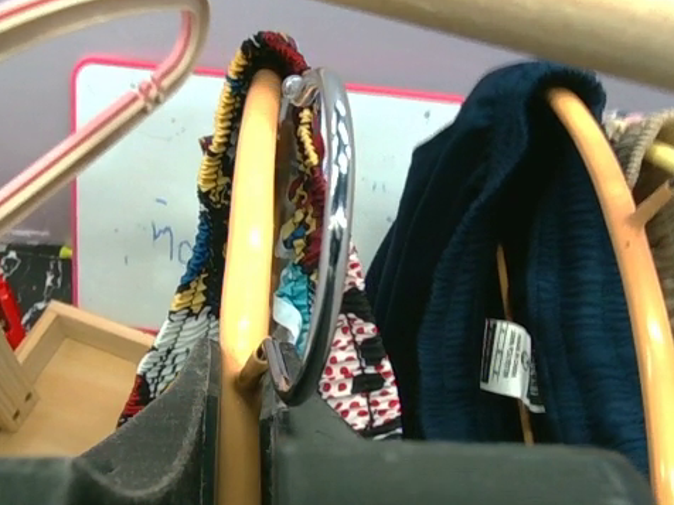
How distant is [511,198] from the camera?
0.307 metres

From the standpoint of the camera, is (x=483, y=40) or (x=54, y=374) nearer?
(x=483, y=40)

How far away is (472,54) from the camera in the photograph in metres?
0.611

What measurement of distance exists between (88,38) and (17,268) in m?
0.318

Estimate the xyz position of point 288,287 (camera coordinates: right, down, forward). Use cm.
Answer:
(-1.4, 1.0, 16.6)

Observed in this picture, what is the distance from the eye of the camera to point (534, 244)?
30.1 cm

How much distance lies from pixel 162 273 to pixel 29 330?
0.186m

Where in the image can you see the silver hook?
[336, 219]

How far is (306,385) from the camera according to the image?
0.331 ft

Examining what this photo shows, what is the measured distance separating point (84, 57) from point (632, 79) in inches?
22.92

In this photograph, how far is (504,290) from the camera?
308 mm

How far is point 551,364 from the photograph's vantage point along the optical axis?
0.901 ft

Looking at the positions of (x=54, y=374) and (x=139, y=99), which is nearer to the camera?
(x=139, y=99)

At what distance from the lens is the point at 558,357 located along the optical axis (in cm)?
27.3

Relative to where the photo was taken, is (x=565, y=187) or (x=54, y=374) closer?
(x=565, y=187)

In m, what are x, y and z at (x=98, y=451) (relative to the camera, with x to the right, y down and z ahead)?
(-0.031, 0.026, 0.077)

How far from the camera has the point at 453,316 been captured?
32.6 centimetres

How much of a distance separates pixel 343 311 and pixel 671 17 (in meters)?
0.120
